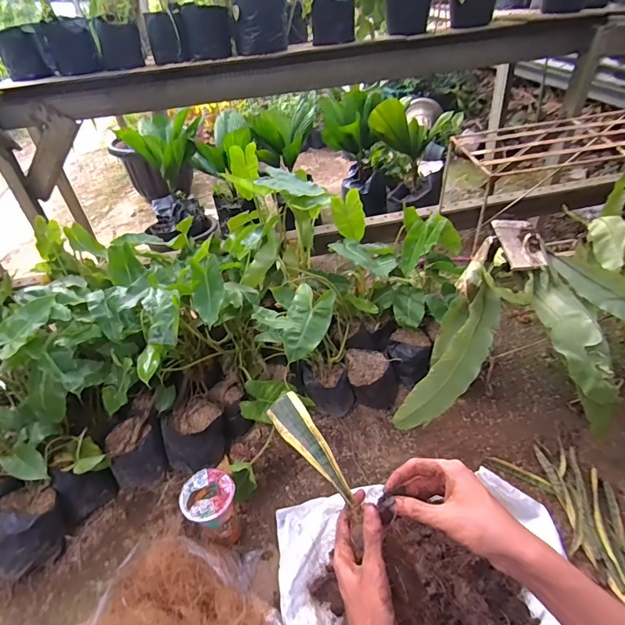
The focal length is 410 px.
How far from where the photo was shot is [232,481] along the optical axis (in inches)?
28.86

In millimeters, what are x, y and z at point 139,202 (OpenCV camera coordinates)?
(-1061, -678, 2533)

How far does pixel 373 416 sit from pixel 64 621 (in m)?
0.703

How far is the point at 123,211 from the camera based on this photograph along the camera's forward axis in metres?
2.496

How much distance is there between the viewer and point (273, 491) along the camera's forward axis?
88.4 centimetres

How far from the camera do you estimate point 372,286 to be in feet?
3.444

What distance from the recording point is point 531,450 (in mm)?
872

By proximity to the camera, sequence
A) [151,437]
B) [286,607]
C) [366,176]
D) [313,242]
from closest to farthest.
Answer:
[286,607] → [151,437] → [313,242] → [366,176]

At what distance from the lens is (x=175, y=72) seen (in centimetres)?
122.1

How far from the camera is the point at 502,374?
1022mm

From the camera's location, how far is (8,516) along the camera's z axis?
76.0 centimetres

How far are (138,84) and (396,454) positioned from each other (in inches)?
48.51

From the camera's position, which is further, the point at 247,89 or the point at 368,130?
the point at 368,130

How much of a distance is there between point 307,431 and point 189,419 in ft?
1.457

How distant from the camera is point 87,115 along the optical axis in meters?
1.198

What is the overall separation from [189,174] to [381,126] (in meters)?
1.226

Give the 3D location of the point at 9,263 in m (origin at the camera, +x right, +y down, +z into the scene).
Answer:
(-1.671, -0.267, 2.274)

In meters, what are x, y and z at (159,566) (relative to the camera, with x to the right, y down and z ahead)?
(-0.234, 0.387, 0.630)

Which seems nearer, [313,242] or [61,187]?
[313,242]

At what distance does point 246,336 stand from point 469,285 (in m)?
0.471

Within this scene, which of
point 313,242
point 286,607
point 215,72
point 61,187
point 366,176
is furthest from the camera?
point 366,176

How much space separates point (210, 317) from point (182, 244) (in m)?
0.334

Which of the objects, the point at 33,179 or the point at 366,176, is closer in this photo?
the point at 33,179
